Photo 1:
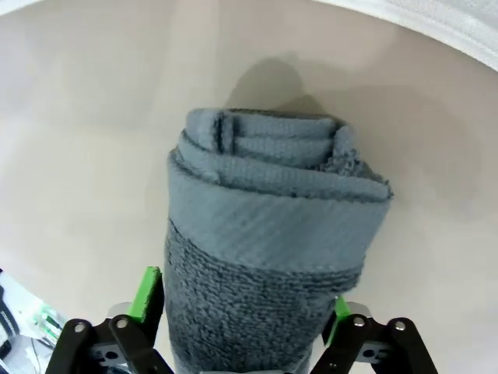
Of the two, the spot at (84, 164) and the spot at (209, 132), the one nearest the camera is the spot at (209, 132).
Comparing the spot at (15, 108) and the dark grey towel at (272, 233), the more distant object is the spot at (15, 108).
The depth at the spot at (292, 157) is 7.9 centimeters.
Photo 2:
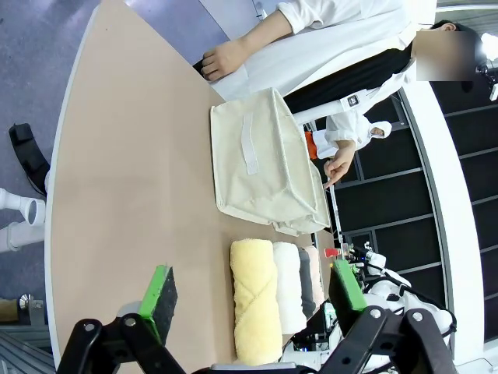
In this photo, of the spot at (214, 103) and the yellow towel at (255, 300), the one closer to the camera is the yellow towel at (255, 300).
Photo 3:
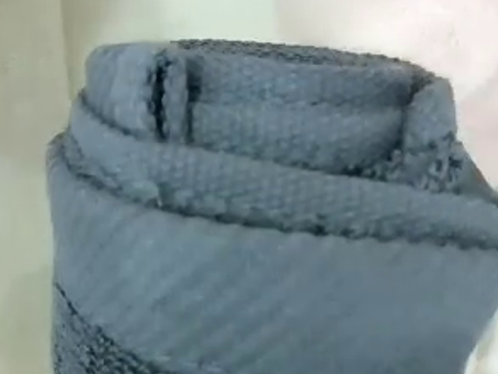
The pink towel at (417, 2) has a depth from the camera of 14.0 centimeters.
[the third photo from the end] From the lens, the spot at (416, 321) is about 15.4 centimeters away.
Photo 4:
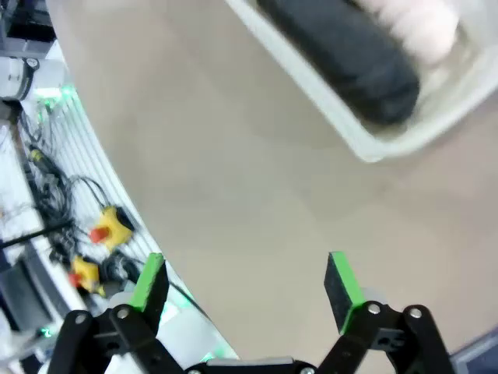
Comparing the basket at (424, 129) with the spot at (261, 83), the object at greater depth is the spot at (261, 83).
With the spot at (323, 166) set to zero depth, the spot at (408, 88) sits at -6.2 centimeters.
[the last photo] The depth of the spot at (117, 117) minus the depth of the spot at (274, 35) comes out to 13.3 centimeters.
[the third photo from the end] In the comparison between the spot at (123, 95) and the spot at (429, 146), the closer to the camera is the spot at (123, 95).
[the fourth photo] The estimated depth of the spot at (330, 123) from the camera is 30.5 centimeters.
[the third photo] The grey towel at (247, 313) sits 7.0 centimeters from the camera.
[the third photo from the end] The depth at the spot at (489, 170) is 306.1 centimeters.
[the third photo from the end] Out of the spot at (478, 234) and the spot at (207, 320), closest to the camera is the spot at (207, 320).
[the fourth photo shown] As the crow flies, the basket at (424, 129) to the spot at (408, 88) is 4.7 centimeters.
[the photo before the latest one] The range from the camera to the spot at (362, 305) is 7.1 centimeters.
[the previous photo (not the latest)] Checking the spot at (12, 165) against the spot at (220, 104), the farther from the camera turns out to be the spot at (12, 165).
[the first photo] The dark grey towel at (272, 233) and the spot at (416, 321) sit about 15.3 centimeters from each other.
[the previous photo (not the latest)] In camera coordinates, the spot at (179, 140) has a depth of 7.7 centimeters.
